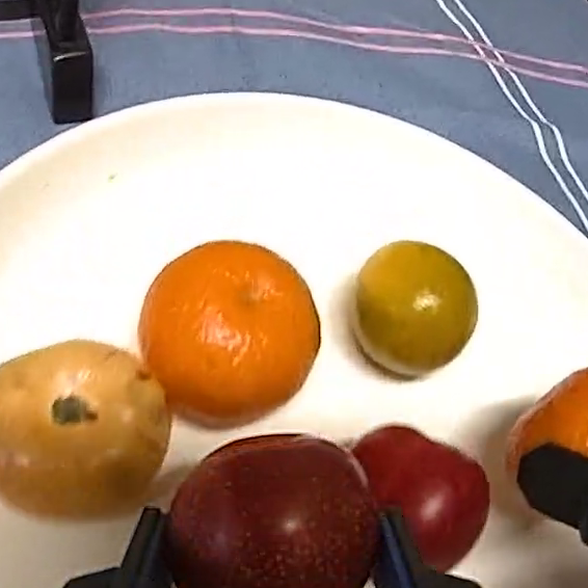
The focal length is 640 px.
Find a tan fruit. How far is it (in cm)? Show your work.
Position in the image: (69, 442)
Edge pixels: (72, 340), (72, 519)
Apparent size = 519 - 340 = 179 px
Physical size ≈ 4.0 cm
Distance = focal length × physical size / apparent size = 640 × 4.0 / 179 = 14.3 cm
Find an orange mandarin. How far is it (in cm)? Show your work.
Position in the image: (230, 327)
Edge pixels: (184, 254), (276, 408)
Apparent size = √((276 - 184)² + (408 - 254)²) = 179 px
Physical size ≈ 4.3 cm
Distance = focal length × physical size / apparent size = 640 × 4.3 / 179 = 15.4 cm
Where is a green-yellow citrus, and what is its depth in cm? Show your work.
Position in the image: (417, 306)
Edge pixels: (416, 241), (416, 378)
Apparent size = 378 - 241 = 137 px
Physical size ≈ 3.9 cm
Distance = focal length × physical size / apparent size = 640 × 3.9 / 137 = 18.2 cm
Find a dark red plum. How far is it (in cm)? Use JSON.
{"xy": [271, 554], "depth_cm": 10.8}
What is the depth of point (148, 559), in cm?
10.2
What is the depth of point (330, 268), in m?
0.205
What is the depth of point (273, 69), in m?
0.258
